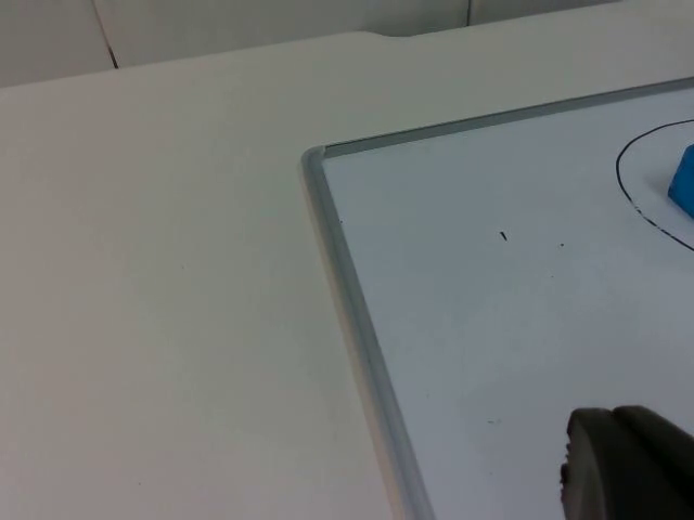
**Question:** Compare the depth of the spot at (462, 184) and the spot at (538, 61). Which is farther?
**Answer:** the spot at (538, 61)

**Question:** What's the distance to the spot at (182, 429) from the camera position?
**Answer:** 42.8 centimetres

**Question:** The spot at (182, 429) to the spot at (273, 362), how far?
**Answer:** 7.3 centimetres

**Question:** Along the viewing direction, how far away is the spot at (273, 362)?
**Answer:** 45.8 centimetres

